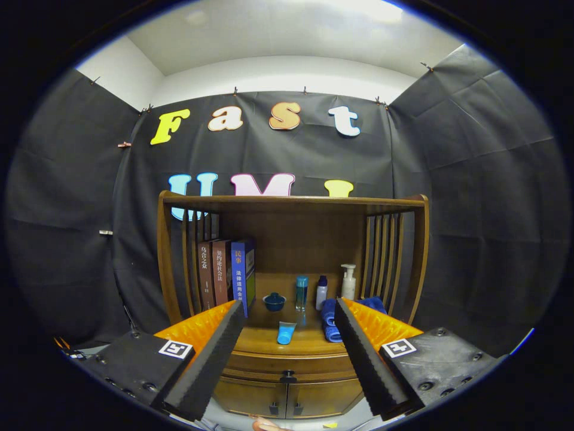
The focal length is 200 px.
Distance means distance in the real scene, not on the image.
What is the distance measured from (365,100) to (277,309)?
165.4cm

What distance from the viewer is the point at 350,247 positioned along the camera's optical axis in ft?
2.272

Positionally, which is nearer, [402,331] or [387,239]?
[402,331]

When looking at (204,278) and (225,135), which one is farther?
(225,135)

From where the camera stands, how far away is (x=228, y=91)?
1.175 metres

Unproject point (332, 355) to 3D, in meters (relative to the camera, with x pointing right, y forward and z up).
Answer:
(0.101, 0.318, -0.357)

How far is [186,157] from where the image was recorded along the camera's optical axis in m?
1.072

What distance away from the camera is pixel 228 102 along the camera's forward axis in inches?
45.06

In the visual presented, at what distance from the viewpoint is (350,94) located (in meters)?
1.215

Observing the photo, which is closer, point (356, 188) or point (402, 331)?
point (402, 331)

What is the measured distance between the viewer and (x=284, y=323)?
48.8 cm

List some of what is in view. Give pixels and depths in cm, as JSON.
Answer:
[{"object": "drawer", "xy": [286, 363], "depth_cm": 31.4}]

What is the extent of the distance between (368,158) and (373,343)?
1.226m

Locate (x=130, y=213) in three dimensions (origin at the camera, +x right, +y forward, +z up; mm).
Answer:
(-1022, 971, 30)

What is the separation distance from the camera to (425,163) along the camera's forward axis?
2.971 ft

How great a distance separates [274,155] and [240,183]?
26.9cm

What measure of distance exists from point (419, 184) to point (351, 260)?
2.368 ft

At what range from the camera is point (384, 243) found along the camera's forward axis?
524 mm
